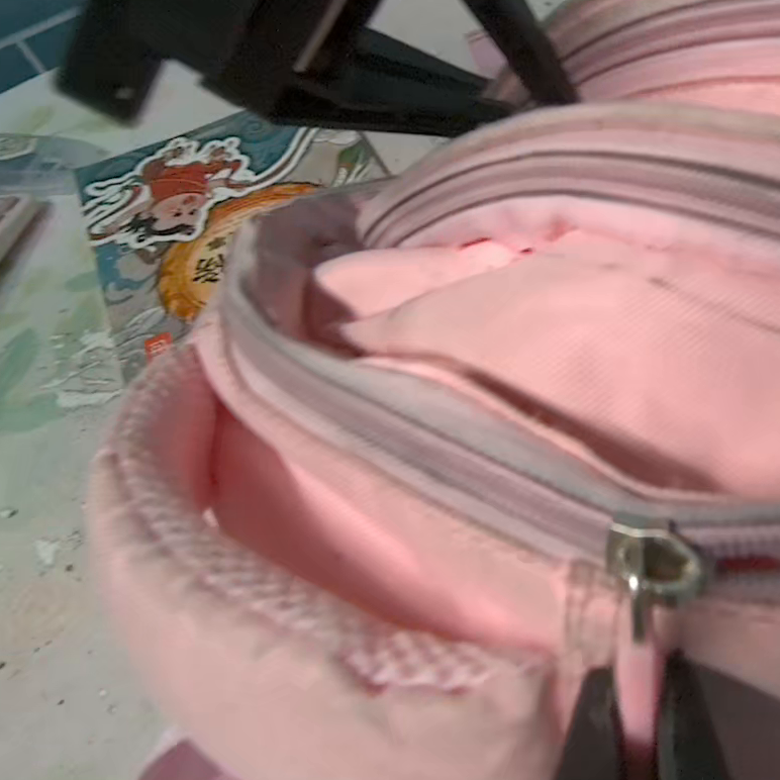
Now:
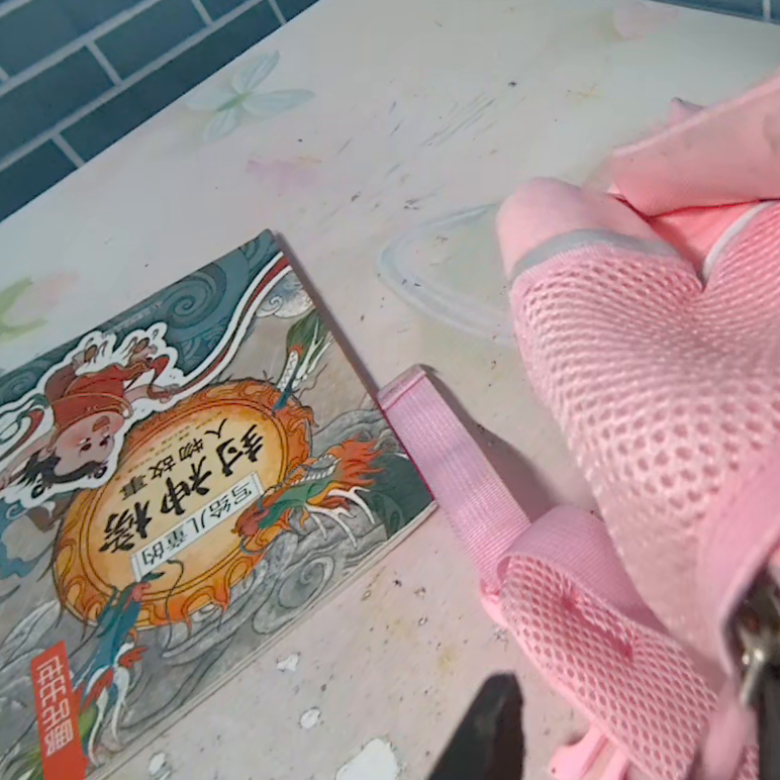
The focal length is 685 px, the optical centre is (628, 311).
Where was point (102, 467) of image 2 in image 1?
[191, 228]
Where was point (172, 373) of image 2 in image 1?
[244, 172]
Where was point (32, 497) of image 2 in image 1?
[137, 241]
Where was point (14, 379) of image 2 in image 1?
[117, 162]
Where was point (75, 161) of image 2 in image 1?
hidden
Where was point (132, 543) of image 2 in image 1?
[206, 282]
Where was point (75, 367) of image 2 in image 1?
[165, 160]
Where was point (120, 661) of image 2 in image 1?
hidden
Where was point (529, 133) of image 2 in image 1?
hidden
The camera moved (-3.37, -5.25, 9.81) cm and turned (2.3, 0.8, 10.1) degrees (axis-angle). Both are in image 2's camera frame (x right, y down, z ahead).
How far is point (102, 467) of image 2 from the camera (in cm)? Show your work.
In image 1: (191, 228)
Lens distortion: small, but non-square pixels can throw off triangulation
Depth ≈ 33.4 cm
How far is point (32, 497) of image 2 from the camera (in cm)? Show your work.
In image 1: (137, 241)
Lens distortion: small, but non-square pixels can throw off triangulation
Depth ≈ 32.6 cm
